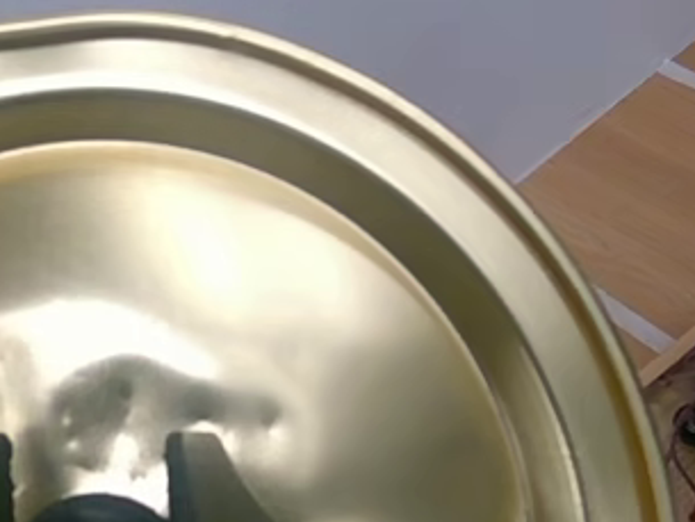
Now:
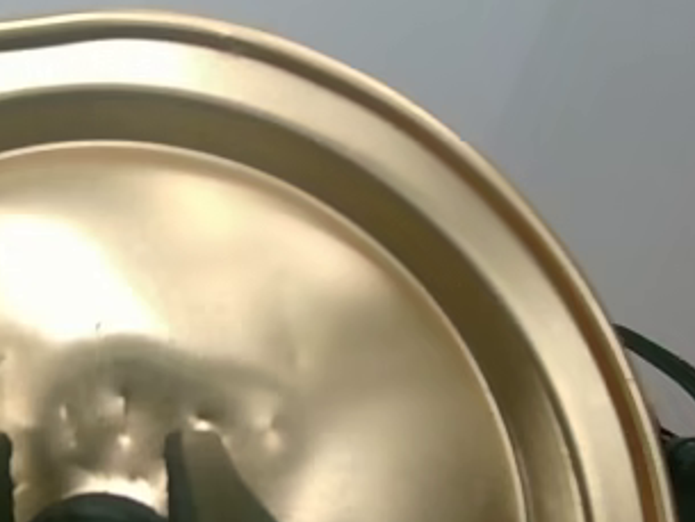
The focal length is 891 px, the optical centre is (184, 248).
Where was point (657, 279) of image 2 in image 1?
out of view
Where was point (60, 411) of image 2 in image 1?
moved
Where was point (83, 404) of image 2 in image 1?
moved
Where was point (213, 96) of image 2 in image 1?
moved
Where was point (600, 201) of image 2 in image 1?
out of view
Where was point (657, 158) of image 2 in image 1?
out of view
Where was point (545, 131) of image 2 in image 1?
out of view
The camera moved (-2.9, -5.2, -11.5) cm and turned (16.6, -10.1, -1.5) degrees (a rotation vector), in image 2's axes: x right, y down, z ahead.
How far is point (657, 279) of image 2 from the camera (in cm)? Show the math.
In image 1: out of view, so can't triangulate
Depth ~ 55.6 cm
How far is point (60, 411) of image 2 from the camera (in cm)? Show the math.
In image 1: it moved, so can't triangulate
Depth ~ 13.8 cm
